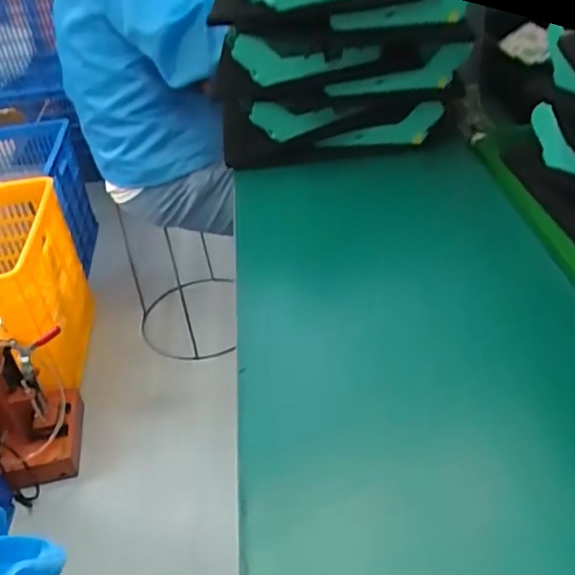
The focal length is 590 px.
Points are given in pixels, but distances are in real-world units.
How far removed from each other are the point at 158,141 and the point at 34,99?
123.8cm

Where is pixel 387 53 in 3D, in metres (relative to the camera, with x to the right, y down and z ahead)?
(0.117, -0.273, 0.692)

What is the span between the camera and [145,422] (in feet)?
4.764

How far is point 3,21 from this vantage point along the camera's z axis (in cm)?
198.0

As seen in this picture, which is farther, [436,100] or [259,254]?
[259,254]

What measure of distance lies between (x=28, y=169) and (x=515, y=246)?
1.629m

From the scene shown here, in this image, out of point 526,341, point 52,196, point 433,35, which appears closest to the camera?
point 433,35

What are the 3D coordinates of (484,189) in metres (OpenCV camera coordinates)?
(0.262, -0.131, 0.788)

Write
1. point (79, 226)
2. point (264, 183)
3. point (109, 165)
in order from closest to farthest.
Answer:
point (264, 183) < point (109, 165) < point (79, 226)

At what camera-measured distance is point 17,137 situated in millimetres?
1925

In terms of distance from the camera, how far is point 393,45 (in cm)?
68.4

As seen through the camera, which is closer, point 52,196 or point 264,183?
point 264,183

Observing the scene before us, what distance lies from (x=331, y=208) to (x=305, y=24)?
0.290 meters

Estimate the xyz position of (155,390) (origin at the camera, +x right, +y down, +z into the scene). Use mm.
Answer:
(-338, 265, 1520)

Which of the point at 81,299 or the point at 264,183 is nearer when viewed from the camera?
the point at 264,183

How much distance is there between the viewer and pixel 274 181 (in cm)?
80.3

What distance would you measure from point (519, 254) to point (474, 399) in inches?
10.17

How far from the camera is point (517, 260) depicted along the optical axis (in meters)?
0.838

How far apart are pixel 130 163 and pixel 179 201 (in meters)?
0.131

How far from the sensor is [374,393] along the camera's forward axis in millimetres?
968

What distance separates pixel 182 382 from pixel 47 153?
919 millimetres

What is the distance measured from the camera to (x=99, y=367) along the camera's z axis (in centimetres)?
157.9

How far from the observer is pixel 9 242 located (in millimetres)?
1666
